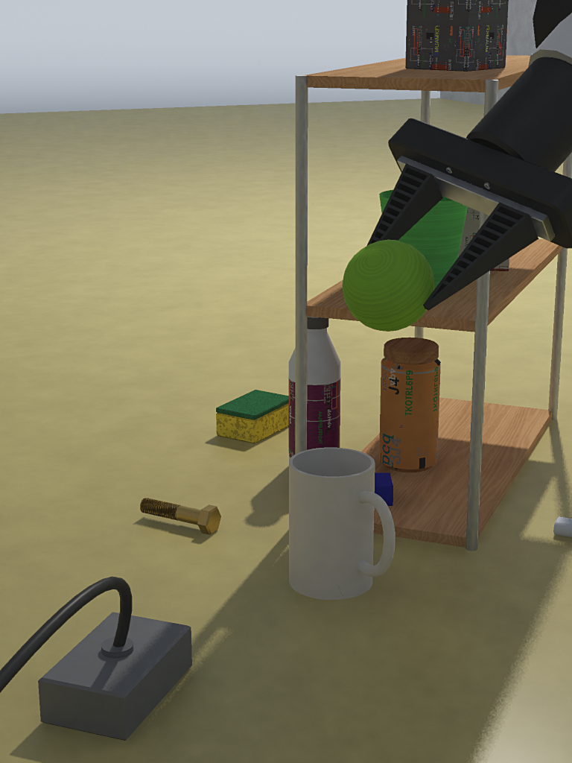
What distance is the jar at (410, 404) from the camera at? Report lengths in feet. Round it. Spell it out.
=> four feet
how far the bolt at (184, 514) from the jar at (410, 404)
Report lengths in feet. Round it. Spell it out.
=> one foot
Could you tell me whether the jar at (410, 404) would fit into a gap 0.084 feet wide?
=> no
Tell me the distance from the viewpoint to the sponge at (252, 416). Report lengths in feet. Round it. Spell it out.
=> five feet
